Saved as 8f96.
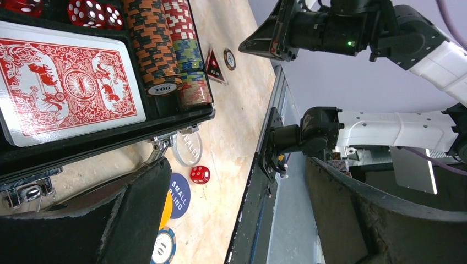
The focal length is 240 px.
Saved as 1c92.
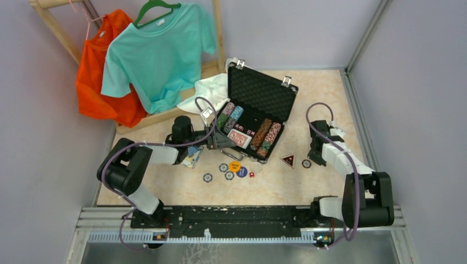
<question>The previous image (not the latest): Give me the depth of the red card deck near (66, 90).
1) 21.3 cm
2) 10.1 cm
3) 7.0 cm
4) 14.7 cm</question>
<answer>4)</answer>
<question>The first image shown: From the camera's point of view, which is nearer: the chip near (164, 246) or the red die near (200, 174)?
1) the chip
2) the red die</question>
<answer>1)</answer>
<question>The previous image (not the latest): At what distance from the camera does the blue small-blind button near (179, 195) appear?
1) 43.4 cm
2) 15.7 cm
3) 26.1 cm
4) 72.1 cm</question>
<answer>3)</answer>
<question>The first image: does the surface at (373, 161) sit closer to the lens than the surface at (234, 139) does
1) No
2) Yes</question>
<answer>1)</answer>
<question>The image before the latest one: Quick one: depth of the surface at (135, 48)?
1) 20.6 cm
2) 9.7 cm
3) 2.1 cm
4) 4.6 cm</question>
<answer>1)</answer>
